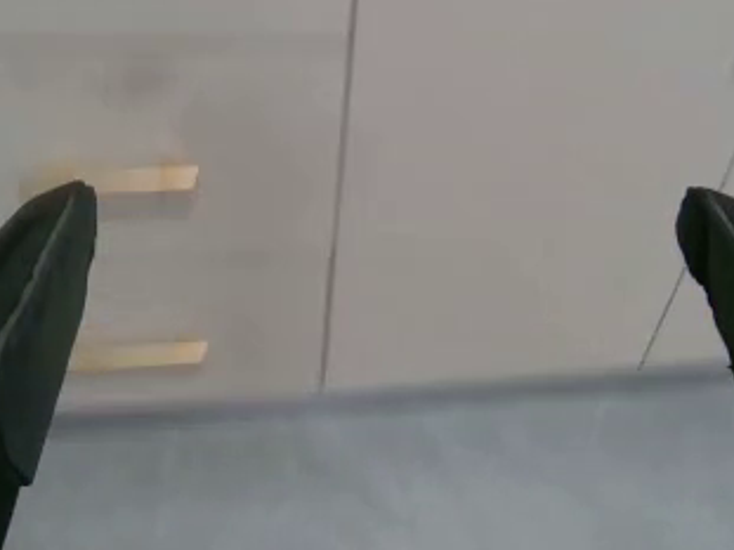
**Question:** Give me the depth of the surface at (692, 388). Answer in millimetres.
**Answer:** The surface at (692, 388) sits about 1140 mm away.

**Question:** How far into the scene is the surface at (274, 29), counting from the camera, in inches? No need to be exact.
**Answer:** It's about 24 in away.

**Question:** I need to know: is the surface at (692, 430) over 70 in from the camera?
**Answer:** No.

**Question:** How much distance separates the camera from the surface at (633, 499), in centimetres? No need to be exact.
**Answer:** The surface at (633, 499) sits about 100 cm away.

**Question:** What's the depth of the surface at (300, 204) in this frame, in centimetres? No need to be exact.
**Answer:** The surface at (300, 204) sits about 74 cm away.

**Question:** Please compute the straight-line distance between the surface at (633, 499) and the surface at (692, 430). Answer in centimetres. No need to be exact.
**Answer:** Best guess: 16 cm.

